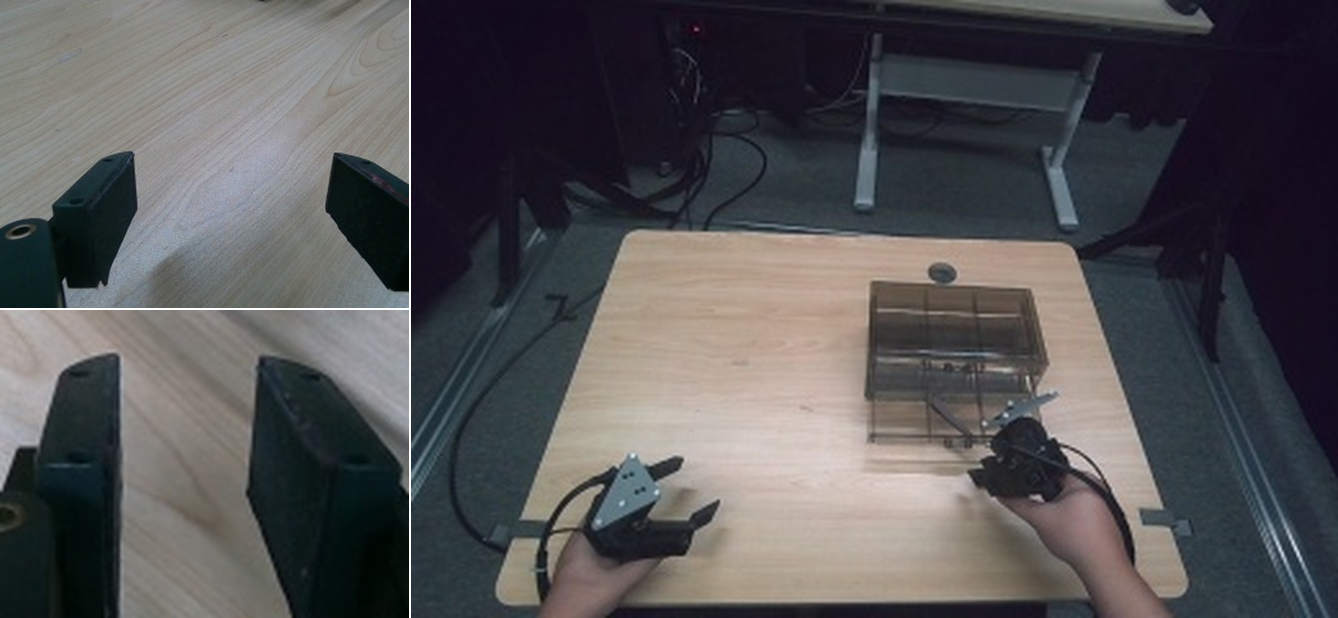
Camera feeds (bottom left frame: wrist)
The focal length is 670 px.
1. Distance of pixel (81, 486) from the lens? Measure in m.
0.074m
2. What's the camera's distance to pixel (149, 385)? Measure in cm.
13.5cm
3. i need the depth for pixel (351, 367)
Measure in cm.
13.7cm
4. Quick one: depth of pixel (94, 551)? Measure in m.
0.076m
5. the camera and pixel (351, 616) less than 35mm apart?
no
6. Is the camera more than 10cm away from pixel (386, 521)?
no
